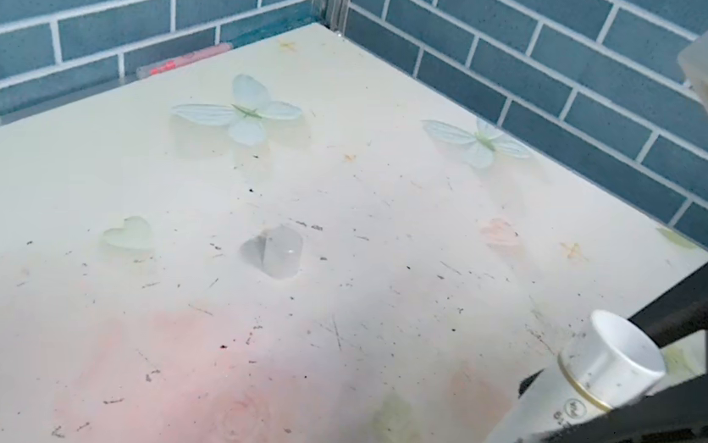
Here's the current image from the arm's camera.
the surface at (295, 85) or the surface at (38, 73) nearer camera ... the surface at (38, 73)
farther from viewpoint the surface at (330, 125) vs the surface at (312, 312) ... the surface at (330, 125)
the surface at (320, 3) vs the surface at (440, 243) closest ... the surface at (440, 243)
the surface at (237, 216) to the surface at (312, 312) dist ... 10 centimeters
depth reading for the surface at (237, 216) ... 44 centimeters
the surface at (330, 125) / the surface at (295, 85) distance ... 7 centimeters
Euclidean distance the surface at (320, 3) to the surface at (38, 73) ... 37 centimeters
